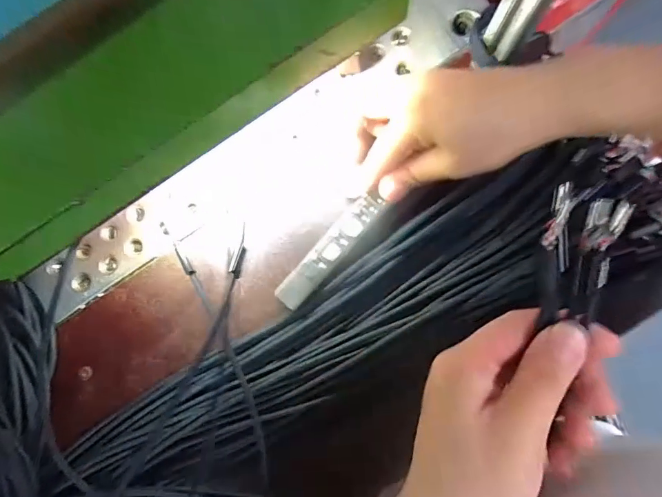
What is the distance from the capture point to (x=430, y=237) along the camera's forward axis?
30.0 cm

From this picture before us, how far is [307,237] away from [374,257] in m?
0.05

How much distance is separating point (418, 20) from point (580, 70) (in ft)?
0.49

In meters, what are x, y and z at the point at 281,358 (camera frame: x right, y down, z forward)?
(-0.034, 0.075, 0.290)

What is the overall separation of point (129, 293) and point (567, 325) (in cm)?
28.9

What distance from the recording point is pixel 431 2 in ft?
1.05

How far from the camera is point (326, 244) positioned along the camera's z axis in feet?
0.96

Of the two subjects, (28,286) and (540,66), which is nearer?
(540,66)

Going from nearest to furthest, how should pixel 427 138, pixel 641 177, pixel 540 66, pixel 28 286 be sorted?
pixel 540 66
pixel 427 138
pixel 641 177
pixel 28 286

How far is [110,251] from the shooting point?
32.5cm

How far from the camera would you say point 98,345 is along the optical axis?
1.045ft

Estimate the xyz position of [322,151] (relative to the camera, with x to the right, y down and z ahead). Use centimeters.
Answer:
(-0.7, -7.6, 33.2)

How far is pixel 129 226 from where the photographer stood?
12.81 inches

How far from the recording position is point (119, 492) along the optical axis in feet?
0.91

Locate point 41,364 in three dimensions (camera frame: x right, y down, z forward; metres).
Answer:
(-0.210, 0.084, 0.307)

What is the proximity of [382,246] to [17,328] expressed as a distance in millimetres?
267

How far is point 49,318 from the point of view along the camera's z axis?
318mm

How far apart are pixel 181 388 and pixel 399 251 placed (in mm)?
176

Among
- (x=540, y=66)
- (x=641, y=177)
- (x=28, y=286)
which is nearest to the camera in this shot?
(x=540, y=66)

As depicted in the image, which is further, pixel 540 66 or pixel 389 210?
pixel 389 210

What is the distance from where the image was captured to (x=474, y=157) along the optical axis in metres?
0.24

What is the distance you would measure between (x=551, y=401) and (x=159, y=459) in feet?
0.81

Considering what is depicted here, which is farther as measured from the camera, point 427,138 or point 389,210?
point 389,210
